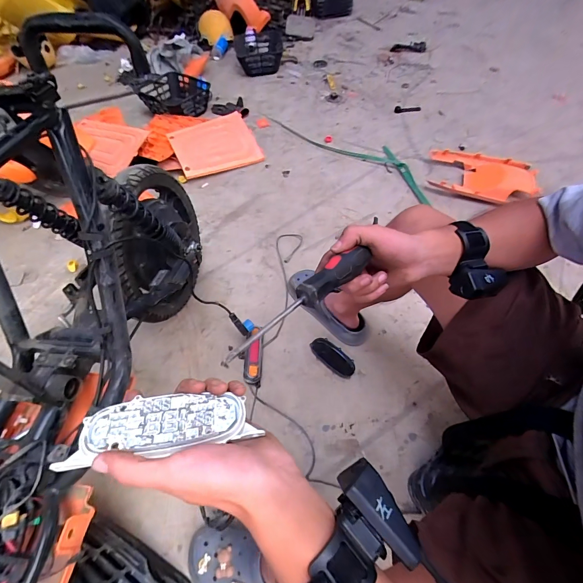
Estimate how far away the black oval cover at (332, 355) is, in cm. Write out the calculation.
Opposite edges: (314, 340), (353, 374)
Physical size ≈ 13.9 cm
Size in pixels = √((353 − 314)² + (374 − 340)²) = 52 px
Focal length ≈ 310 px
Depth = focal length × physical size / size in pixels = 310 × 13.9 / 52 = 82.9 cm
